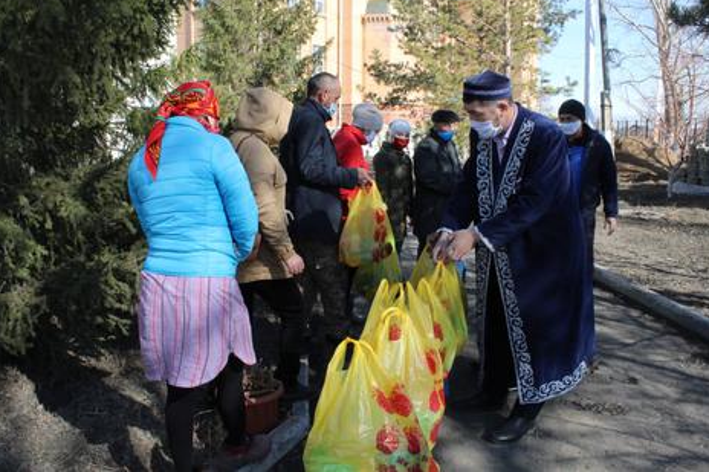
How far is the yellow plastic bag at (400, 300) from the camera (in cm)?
328.9
